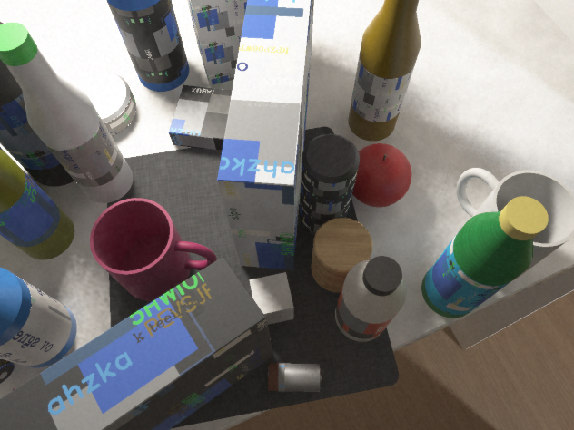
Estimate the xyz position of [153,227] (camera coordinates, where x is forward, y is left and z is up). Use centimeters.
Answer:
(53.3, 14.5, -1.3)

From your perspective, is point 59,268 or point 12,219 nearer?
point 12,219

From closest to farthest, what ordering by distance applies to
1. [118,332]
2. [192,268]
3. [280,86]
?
[118,332] < [280,86] < [192,268]

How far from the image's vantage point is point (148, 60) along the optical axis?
595 millimetres

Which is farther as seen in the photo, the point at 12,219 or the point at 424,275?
the point at 424,275

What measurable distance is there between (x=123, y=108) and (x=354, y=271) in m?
0.358

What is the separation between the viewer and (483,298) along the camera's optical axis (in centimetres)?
44.6

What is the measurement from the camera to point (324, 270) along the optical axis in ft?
1.578

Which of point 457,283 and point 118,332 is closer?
point 118,332

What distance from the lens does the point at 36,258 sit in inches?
21.37

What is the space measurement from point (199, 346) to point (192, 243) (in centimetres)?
14.4

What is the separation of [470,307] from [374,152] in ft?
0.607

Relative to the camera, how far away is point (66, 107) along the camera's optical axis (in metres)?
0.441

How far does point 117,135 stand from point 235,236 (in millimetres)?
256

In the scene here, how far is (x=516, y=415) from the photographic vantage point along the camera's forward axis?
1.352 metres

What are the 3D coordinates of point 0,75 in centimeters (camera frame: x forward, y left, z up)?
(43.0, 25.3, 12.3)

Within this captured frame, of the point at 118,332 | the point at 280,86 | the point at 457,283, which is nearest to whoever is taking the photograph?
the point at 118,332

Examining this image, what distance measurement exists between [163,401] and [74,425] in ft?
0.209

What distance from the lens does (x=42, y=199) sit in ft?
1.603

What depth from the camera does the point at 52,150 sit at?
48.0 cm

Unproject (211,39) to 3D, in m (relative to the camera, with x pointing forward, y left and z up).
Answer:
(0.582, 0.090, 0.209)

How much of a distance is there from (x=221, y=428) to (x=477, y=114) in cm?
48.1

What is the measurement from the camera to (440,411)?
1.358 meters
